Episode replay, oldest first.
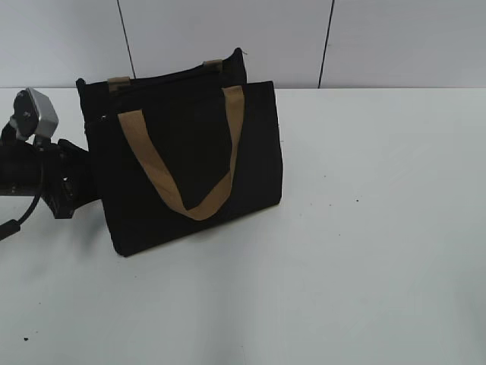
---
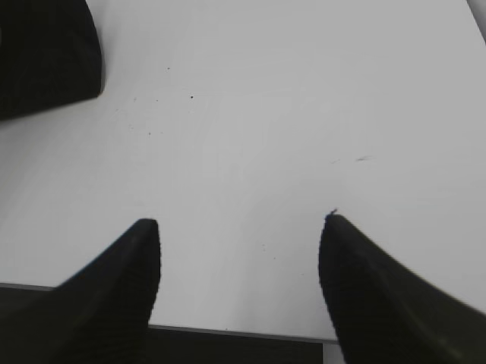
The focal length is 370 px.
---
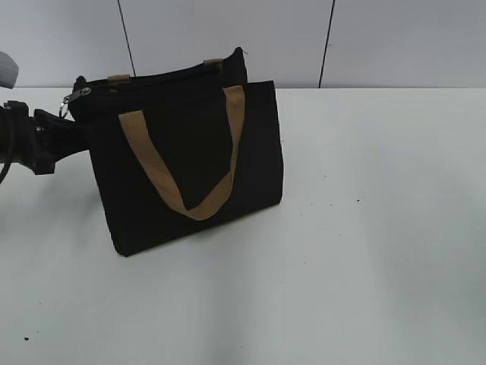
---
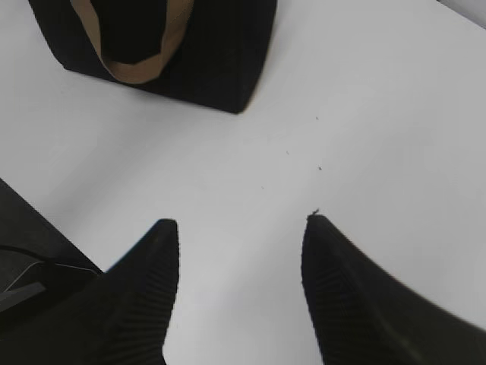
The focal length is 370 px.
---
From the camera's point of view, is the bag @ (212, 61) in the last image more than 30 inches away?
no
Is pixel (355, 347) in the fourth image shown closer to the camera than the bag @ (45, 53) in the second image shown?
yes
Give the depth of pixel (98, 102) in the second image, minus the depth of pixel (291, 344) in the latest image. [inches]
2.5
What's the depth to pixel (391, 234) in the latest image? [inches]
16.6
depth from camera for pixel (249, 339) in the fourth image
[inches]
15.6
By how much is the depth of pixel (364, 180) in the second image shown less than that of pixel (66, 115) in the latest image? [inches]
4.1
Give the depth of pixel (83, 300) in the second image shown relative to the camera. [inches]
2.9
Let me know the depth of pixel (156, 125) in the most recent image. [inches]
18.6
